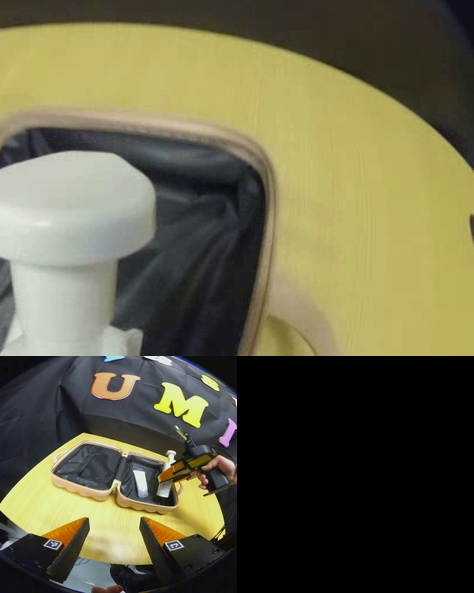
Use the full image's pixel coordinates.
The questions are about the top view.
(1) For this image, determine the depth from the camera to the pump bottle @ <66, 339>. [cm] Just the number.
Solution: 6.5
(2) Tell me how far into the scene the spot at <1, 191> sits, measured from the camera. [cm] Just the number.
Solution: 6.1
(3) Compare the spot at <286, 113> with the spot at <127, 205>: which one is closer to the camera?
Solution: spot at <127, 205>
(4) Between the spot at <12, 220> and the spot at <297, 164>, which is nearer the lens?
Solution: spot at <12, 220>
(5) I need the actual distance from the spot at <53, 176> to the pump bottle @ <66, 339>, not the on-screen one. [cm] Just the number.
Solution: 3.8
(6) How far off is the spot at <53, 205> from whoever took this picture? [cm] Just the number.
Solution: 5.9
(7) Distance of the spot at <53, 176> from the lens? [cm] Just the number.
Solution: 7.1
